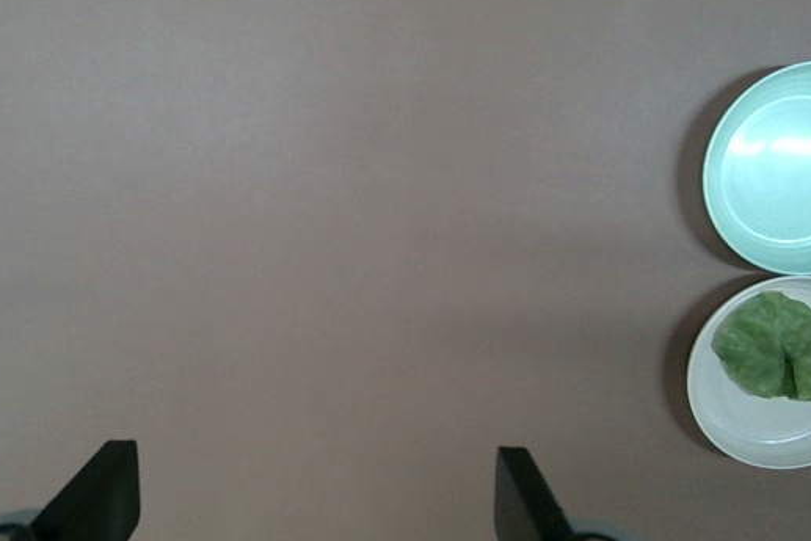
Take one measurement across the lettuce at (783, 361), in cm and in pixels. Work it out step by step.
Actual span ≈ 11.4 cm
Edge pixels: (751, 298), (803, 400)
Span in the image = √((803 - 751)² + (400 - 298)²) = 114 px
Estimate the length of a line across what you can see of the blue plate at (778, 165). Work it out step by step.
Actual span ≈ 18.9 cm
Edge pixels: (778, 71), (778, 272)
Span in the image = 272 - 71 = 201 px
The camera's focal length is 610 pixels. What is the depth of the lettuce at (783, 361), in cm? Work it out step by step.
Distance from the camera = focal length · actual span / span in the image = 610 · 11.4 / 114 = 61.0 cm
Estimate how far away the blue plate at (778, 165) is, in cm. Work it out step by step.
Distance from the camera = focal length · actual span / span in the image = 610 · 18.9 / 201 = 57.4 cm
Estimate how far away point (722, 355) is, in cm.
60.2
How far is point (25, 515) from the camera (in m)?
0.637
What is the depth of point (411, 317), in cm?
61.8
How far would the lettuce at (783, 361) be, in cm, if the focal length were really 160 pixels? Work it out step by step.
Distance from the camera = focal length · actual span / span in the image = 160 · 11.4 / 114 = 16.0 cm
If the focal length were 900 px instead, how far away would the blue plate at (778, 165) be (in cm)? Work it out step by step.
Distance from the camera = focal length · actual span / span in the image = 900 · 18.9 / 201 = 84.6 cm
